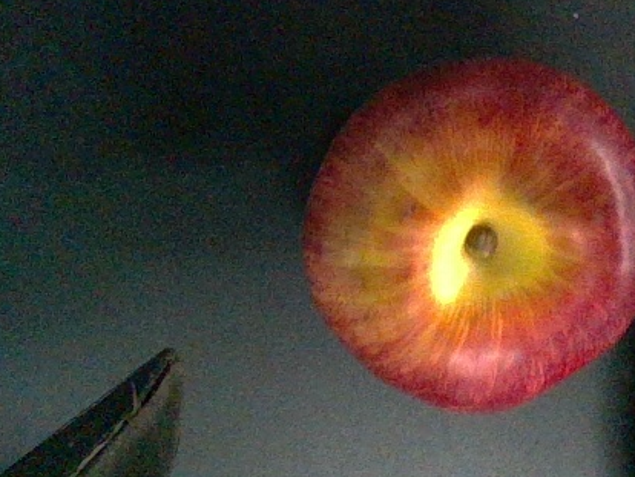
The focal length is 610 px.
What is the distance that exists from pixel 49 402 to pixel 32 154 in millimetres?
71

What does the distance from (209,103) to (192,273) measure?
4.9 centimetres

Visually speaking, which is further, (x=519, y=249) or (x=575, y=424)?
(x=575, y=424)

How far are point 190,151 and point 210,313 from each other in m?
0.047

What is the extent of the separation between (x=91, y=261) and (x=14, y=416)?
4.9cm

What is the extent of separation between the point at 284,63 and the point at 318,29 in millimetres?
14

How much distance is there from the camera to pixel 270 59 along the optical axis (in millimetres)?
179

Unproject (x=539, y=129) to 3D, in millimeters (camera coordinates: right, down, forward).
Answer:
(42, -21, 111)

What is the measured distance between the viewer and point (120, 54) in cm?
18.0

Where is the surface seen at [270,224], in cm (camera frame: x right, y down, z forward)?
(-1.3, -0.4, 18.0)

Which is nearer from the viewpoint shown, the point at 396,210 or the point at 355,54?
the point at 396,210

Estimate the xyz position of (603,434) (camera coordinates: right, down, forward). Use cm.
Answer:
(8.8, 6.1, 17.9)

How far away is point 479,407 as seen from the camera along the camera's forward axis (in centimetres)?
12.4

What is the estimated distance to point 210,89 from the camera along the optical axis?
0.180 metres

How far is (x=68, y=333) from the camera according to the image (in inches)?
7.17

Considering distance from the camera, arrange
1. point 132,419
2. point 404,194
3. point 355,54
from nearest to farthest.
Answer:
1. point 132,419
2. point 404,194
3. point 355,54

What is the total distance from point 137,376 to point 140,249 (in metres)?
0.094

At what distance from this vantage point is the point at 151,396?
8.9cm

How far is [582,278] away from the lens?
0.375ft

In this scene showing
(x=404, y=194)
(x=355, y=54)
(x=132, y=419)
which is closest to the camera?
(x=132, y=419)

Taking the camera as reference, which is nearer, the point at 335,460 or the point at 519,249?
the point at 519,249

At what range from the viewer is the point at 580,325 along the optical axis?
116 millimetres

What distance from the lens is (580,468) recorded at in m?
0.180
